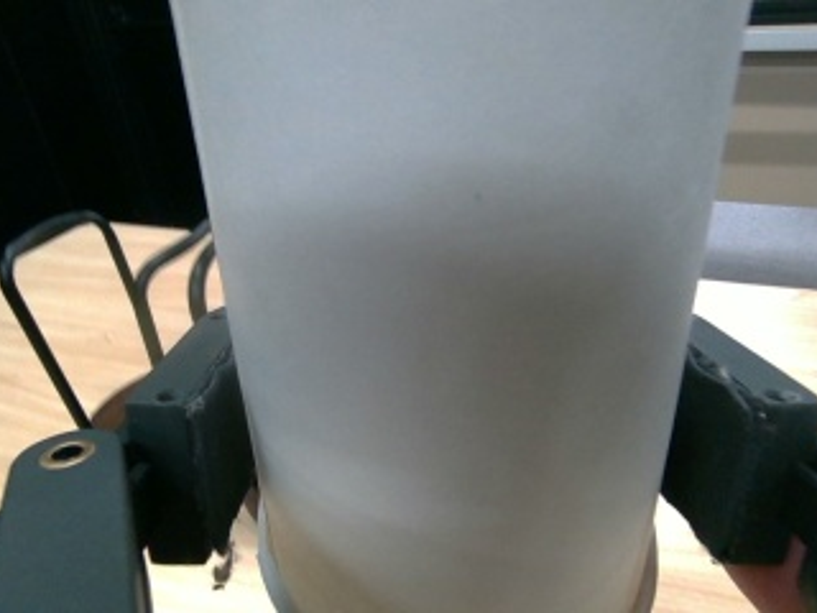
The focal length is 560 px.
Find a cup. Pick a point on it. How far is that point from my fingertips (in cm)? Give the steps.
Where the fingertips would meet: pixel (442, 348), depth ~ 11.2 cm
Cup: pixel (460, 284), depth ~ 5.0 cm
Ahead = object depth - fingertip depth = 5.0 - 11.2 = -6.2 cm
Right of the fingertips ~ -0.3 cm
Down from the fingertips ~ -1.0 cm
Distance = sqrt(ahead**2 + right**2 + down**2) = sqrt((-6.2)**2 + (-0.3)**2 + (-1.0)**2) = 6.3 cm
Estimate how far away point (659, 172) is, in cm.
5.0
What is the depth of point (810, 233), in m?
1.913
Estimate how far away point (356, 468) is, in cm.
6.3
